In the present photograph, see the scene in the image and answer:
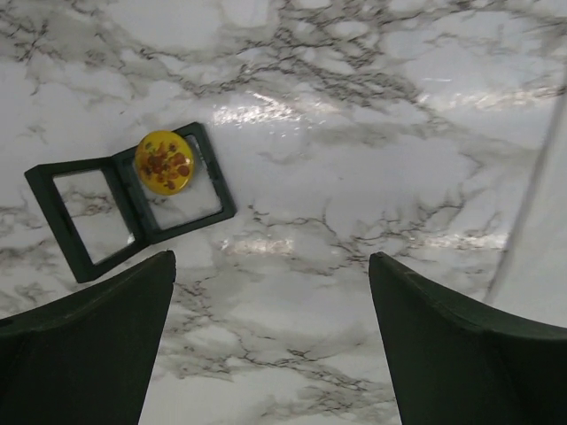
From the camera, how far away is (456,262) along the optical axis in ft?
0.80

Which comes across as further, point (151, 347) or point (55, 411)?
point (151, 347)

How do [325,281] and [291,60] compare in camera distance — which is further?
[325,281]

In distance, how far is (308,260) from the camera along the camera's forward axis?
256 mm

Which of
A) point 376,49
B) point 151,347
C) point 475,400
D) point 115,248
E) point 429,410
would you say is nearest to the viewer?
point 475,400

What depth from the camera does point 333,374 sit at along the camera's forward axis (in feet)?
0.90

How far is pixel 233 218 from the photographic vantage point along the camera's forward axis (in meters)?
0.26

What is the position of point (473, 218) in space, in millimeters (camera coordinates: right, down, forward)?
(128, 1, 236)

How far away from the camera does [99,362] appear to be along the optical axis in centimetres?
9.0

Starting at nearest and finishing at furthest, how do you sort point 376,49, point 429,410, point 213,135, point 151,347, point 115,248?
point 429,410
point 151,347
point 376,49
point 213,135
point 115,248

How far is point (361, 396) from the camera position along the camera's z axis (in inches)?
10.93

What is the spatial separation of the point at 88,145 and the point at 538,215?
1.050ft

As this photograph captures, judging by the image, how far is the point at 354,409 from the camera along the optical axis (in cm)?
28.1

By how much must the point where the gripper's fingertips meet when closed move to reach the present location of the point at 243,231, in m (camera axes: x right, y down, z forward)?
(-0.025, -0.008, 0.107)

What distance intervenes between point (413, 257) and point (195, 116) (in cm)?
18.3

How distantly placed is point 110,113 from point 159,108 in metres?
0.04

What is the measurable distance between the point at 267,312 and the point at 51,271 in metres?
0.18

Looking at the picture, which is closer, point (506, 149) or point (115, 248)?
point (506, 149)

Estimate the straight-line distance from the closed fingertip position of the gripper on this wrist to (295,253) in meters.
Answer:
0.11

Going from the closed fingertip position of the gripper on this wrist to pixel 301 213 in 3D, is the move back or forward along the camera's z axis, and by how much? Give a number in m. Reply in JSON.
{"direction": "forward", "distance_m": 0.099}

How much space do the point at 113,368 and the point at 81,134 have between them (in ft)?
0.69

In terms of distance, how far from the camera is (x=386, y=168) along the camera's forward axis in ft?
0.77

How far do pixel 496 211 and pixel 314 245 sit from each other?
12.6 centimetres

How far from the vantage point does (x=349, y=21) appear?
0.710 feet

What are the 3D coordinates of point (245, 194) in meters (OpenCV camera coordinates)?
(-0.029, -0.016, 0.249)

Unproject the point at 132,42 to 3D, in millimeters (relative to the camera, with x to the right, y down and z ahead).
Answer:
(-104, -119, 233)

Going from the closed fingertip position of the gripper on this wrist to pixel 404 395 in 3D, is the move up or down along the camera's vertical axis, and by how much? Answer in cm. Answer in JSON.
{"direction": "down", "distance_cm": 3.8}
